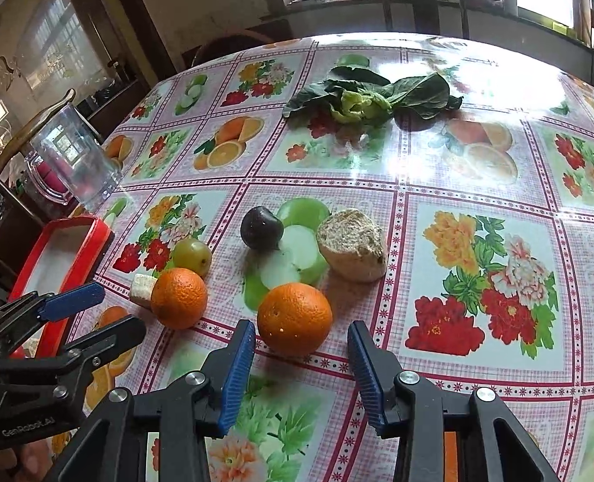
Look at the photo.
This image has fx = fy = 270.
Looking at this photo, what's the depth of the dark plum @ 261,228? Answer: ~15.9 cm
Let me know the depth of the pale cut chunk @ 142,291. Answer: ~15.3 cm
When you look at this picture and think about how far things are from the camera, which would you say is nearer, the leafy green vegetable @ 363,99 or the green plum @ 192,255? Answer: the green plum
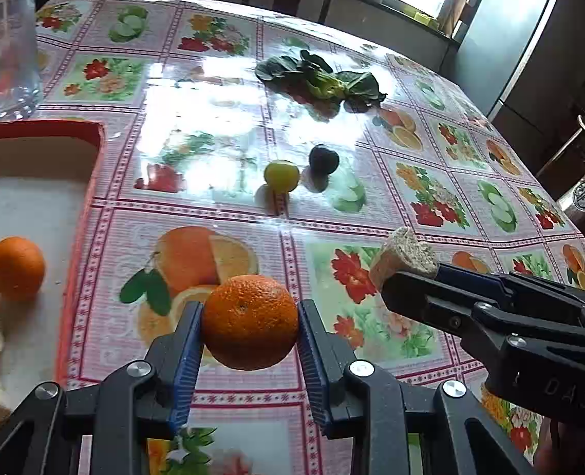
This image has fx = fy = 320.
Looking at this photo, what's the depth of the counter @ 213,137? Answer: ~26.4 cm
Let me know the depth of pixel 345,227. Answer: ~24.8 cm
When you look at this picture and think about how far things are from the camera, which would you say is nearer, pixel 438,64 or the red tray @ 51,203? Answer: the red tray @ 51,203
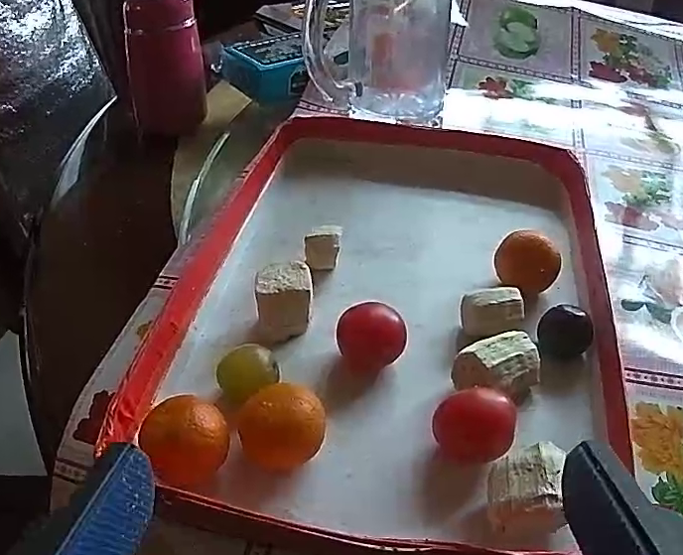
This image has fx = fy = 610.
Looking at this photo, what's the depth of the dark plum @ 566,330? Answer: ~27.9 cm
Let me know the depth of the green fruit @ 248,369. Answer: ~25.7 cm
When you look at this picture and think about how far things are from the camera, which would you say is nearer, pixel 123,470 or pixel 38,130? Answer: pixel 123,470
